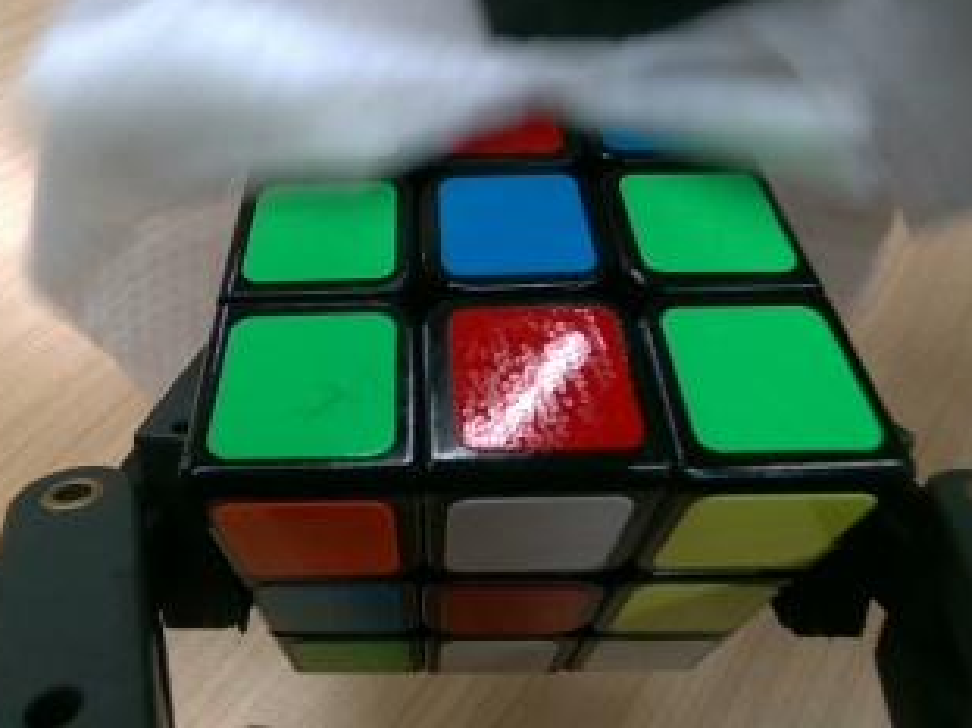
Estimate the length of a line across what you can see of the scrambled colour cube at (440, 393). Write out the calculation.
Real span ≈ 6.3 cm
Edges: (198, 393), (873, 393)
Span in the image = 873 - 198 = 675 px
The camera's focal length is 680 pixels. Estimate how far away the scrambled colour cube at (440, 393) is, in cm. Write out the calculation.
Distance = focal length · real span / span in the image = 680 · 6.3 / 675 = 6.3 cm
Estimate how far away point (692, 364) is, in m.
0.065
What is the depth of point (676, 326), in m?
0.067
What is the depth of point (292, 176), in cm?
8.4
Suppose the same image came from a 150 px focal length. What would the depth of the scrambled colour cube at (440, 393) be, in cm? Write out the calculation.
Distance = focal length · real span / span in the image = 150 · 6.3 / 675 = 1.4 cm
